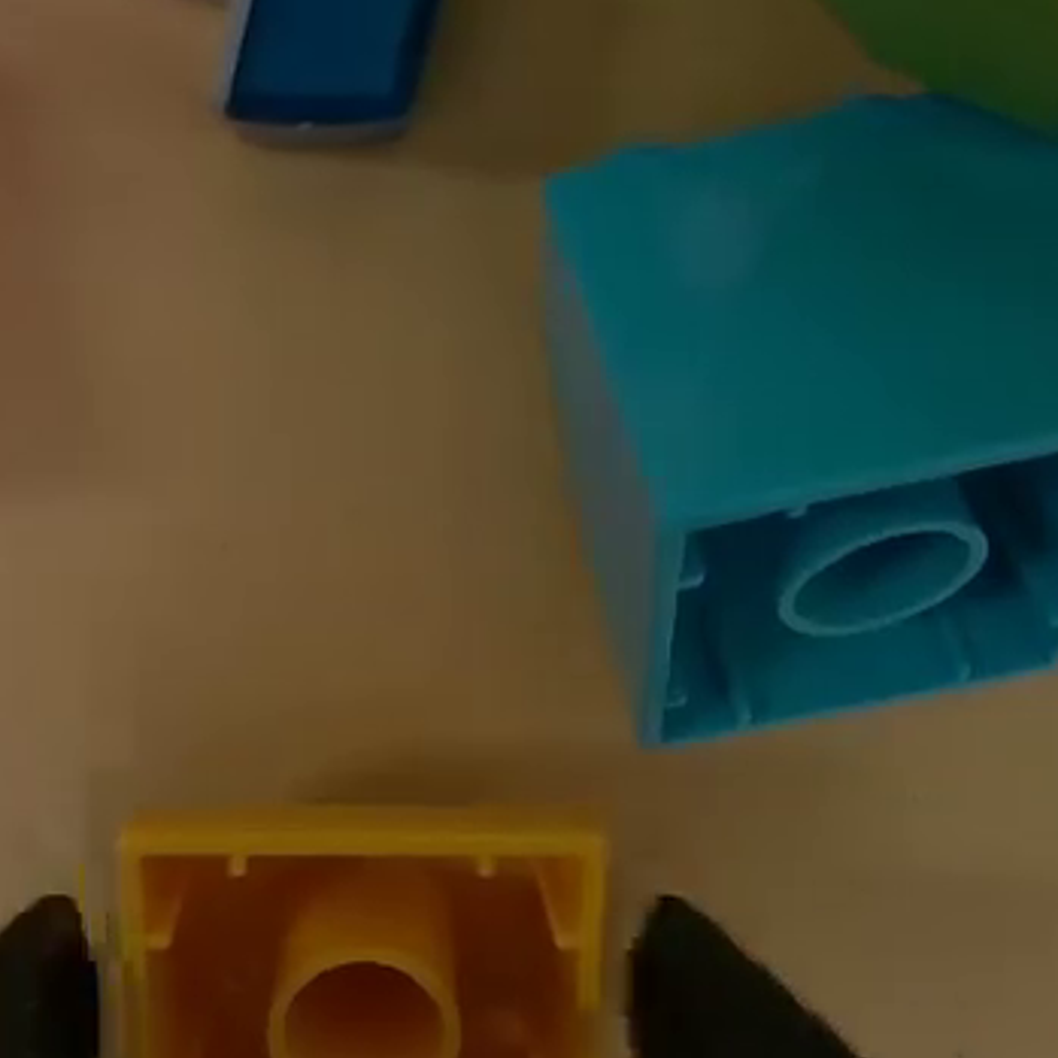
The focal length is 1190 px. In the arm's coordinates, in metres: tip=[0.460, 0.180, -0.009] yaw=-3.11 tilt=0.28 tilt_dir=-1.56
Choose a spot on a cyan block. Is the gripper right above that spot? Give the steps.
Cyan block: pixel (889, 298)
Spot straight below the gripper: (359, 965)
Offset right in the image ≈ 0.032 m
Offset up in the image ≈ 0.051 m
Image right, in the arm's axes = (cos(yaw), sin(yaw)) = (cos(-3.11), sin(-3.11)) = (-1.000, -0.032)
Image up, in the arm's axes = (-sin(yaw), cos(yaw)) = (0.032, -1.000)
Move = offset right × image right + offset up × image up = 0.032 × (-1.000, -0.032) + 0.051 × (0.032, -1.000) = (-0.030, -0.052) m
New position = tip + move = (0.460, 0.180) + (-0.030, -0.052) = (0.430, 0.128) m
Distance to move = √((-0.030)² + (-0.052)²) = 0.060 m
Lined up (within 0.02 m)? 0.060 ≥ 0.02, so no
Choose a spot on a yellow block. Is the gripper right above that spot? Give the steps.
Yellow block: pixel (365, 838)
Spot straight below the gripper: (359, 965)
Offset right in the image ≈ 0.001 m
Offset up in the image ≈ 0.016 m
Image right, in the arm's axes = (cos(yaw), sin(yaw)) = (cos(-3.11), sin(-3.11)) = (-1.000, -0.032)
Image up, in the arm's axes = (-sin(yaw), cos(yaw)) = (0.032, -1.000)
Move = offset right × image right + offset up × image up = 0.001 × (-1.000, -0.032) + 0.016 × (0.032, -1.000) = (0.000, -0.016) m
New position = tip + move = (0.460, 0.180) + (0.000, -0.016) = (0.460, 0.164) m
Distance to move = √(0.000² + (-0.016)²) = 0.016 m
Lined up (within 0.02 m)? 0.016 < 0.02, so yes
